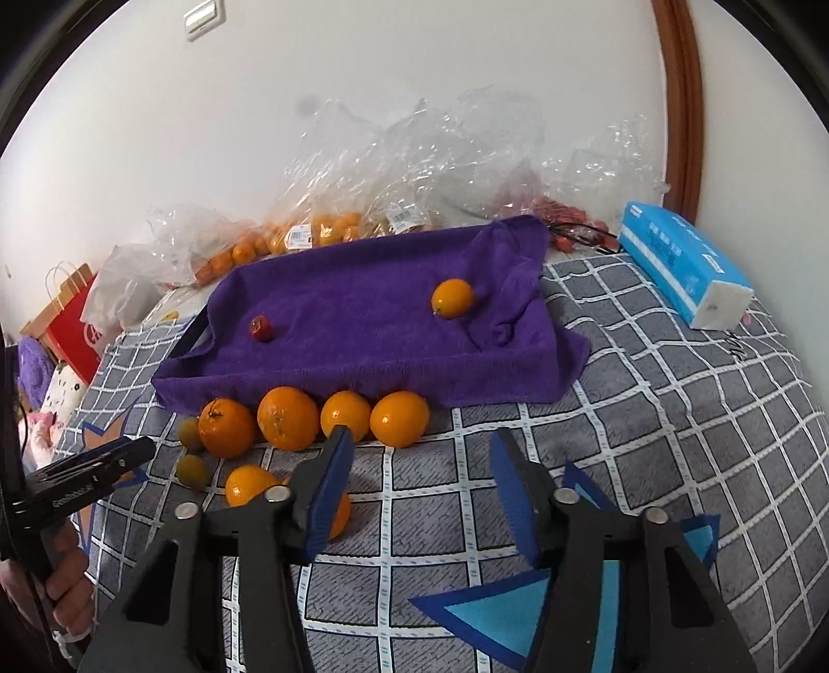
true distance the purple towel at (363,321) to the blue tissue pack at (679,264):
29.9 centimeters.
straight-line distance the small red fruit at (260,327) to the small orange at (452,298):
17.6 centimeters.
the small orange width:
3.6 centimeters.
